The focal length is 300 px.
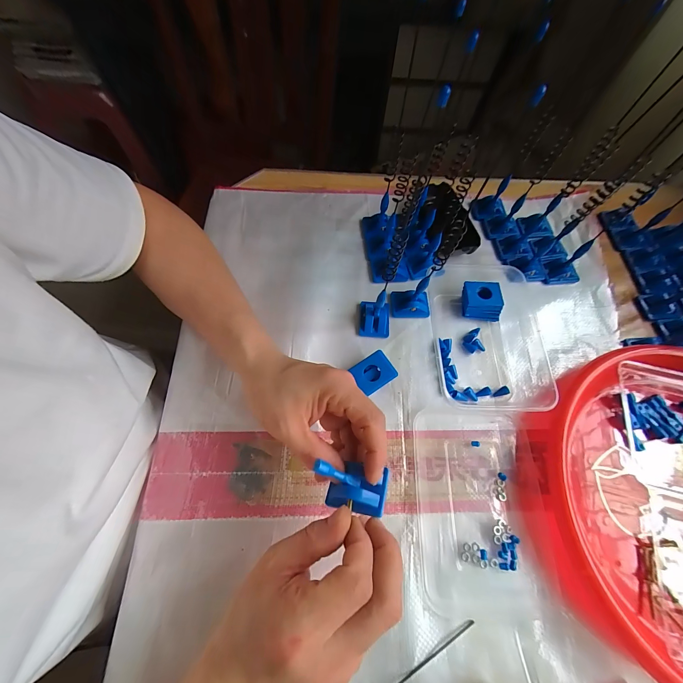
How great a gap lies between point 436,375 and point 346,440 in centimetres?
13.8

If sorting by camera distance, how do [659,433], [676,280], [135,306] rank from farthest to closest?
[135,306], [676,280], [659,433]

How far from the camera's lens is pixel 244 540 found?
262mm

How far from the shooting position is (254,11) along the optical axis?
66.2 centimetres

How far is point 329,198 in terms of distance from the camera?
433 millimetres

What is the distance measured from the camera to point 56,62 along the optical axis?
0.96m

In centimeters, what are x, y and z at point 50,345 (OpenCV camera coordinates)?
(-18.9, 0.3, 19.6)

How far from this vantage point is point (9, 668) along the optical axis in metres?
0.17

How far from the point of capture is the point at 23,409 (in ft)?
0.57

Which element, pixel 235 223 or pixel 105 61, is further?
pixel 105 61

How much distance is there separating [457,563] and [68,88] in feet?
5.38

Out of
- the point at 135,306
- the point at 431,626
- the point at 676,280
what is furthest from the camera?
the point at 135,306

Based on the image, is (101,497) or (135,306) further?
(135,306)

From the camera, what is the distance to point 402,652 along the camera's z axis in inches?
9.36

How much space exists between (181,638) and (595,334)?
0.52 meters

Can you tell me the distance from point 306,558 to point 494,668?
195mm

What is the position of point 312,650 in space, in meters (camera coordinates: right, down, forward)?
(-0.015, 0.157, 0.153)

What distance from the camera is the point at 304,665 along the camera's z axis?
0.15m

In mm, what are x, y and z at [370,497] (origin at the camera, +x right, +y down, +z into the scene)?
(20, 109, 211)

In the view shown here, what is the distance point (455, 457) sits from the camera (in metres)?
0.30

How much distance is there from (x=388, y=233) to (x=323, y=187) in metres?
0.13

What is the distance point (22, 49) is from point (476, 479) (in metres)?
1.67

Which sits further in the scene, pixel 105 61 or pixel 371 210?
pixel 105 61
